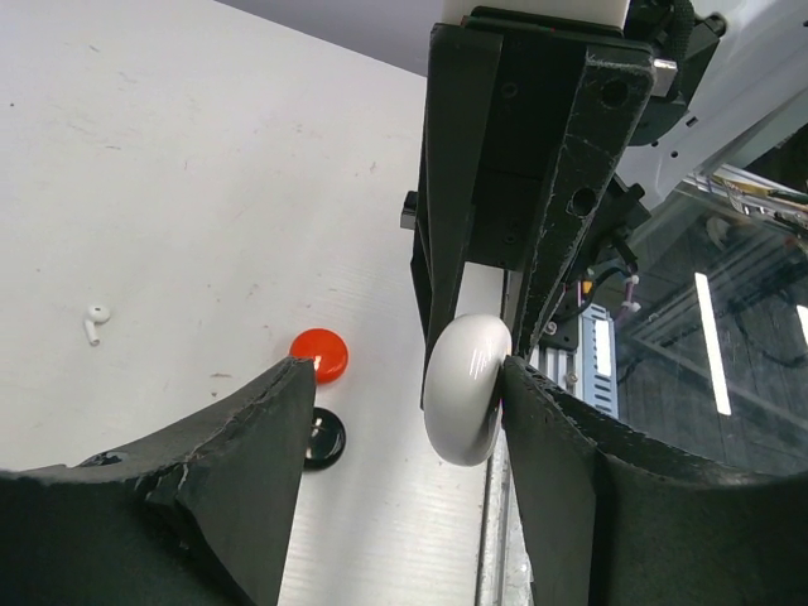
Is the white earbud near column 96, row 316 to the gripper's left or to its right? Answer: left
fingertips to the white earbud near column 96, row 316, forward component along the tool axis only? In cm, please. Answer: 15.8
